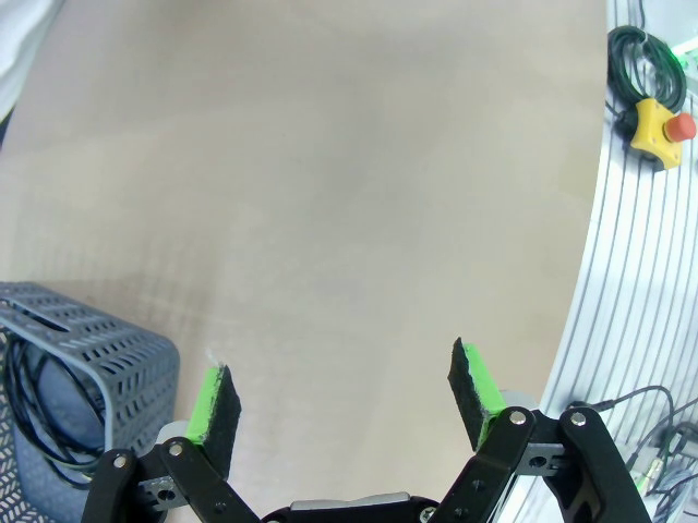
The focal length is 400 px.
Depth to the button at x=657, y=128, please. Give it in metres. Just the number.

0.392

Estimate the extra distance from the camera to the spot at pixel x=409, y=148 compared with the spot at pixel x=122, y=413. Give it in metres. Just the number.

0.107

Tell me how far into the scene the spot at pixel x=46, y=108 sits, measured from the camera. Give it in metres. Just the number.

0.297

Based on this photo, what's the distance between the spot at pixel x=409, y=148 and the button at x=657, y=128, in metres? Just the number.

0.386

Find which of the spot at pixel x=284, y=349 and the spot at pixel x=635, y=276 lies farther from the camera.

spot at pixel x=635, y=276

Tell which is farther away: the spot at pixel x=486, y=320 or the spot at pixel x=624, y=136.

spot at pixel x=624, y=136

